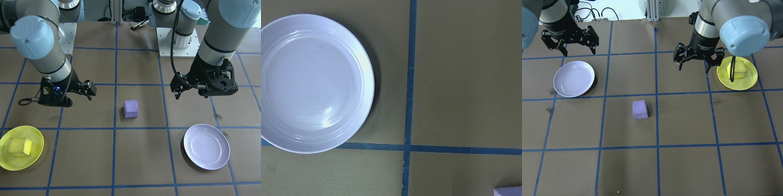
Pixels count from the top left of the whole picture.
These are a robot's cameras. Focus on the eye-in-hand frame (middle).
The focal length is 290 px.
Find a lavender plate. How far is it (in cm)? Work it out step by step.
Location: (306, 83)
Edges: (305, 14), (305, 153)
Apparent span = 153 - 14 = 139 px
Actual span ≈ 20.0 cm
Depth = focal length · actual span / apparent span = 290 · 20.0 / 139 = 41.7 cm
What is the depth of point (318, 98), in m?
0.443
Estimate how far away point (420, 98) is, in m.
0.443
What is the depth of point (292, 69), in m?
0.438
